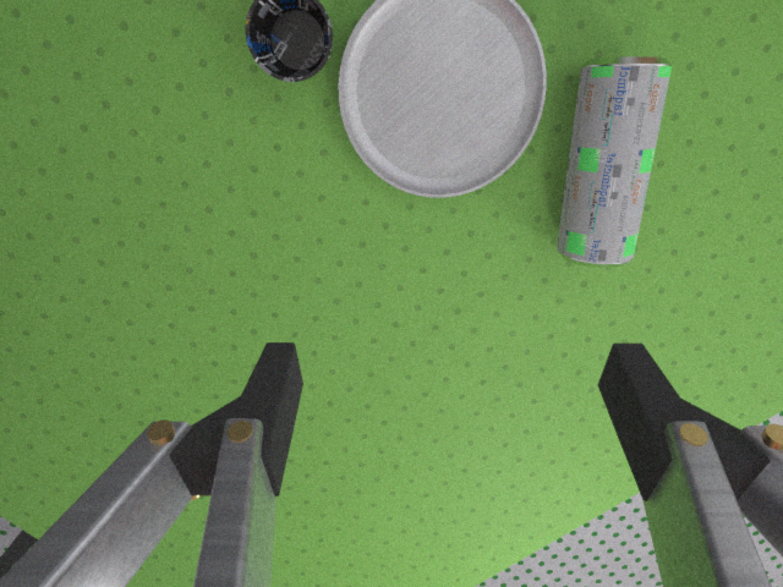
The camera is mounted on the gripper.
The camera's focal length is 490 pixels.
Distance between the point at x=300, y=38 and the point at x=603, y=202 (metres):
0.23
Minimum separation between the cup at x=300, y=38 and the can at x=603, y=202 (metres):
0.16
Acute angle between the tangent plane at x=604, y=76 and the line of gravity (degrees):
41
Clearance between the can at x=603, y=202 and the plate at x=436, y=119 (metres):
0.02
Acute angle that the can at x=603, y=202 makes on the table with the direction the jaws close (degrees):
89
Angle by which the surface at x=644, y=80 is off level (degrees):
1
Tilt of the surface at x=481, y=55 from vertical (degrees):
90
